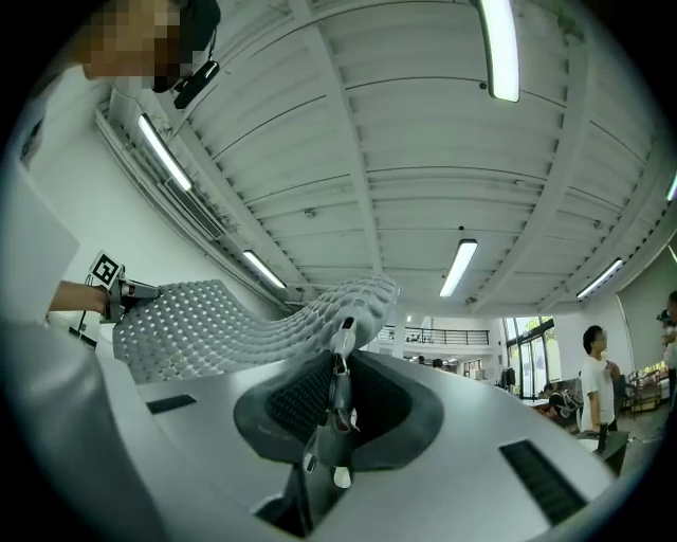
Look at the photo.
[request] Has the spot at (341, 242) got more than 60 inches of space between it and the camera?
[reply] Yes.
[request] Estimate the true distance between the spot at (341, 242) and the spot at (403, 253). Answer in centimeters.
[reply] Estimated: 85.8 centimeters.
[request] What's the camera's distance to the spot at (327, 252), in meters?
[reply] Looks like 2.390 meters.
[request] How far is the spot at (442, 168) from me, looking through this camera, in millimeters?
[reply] The depth is 1062 millimeters.
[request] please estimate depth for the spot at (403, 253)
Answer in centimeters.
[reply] Approximately 204.7 centimeters.
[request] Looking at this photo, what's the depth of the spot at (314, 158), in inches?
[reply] Depth: 48.8 inches.
